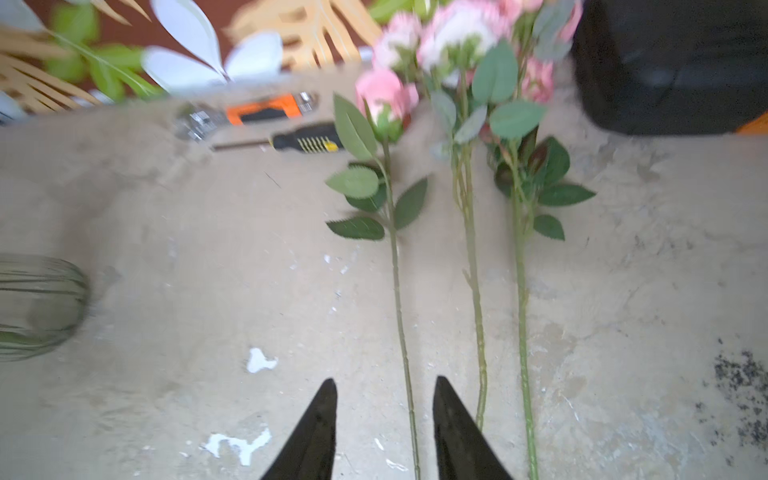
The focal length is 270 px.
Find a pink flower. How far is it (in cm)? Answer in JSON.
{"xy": [401, 34], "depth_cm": 26.9}
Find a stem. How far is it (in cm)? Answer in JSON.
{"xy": [390, 204], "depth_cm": 25.4}
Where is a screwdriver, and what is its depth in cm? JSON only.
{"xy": [313, 139], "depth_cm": 29.4}
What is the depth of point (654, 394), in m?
0.197
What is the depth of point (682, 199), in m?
0.231
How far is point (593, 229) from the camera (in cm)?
23.8
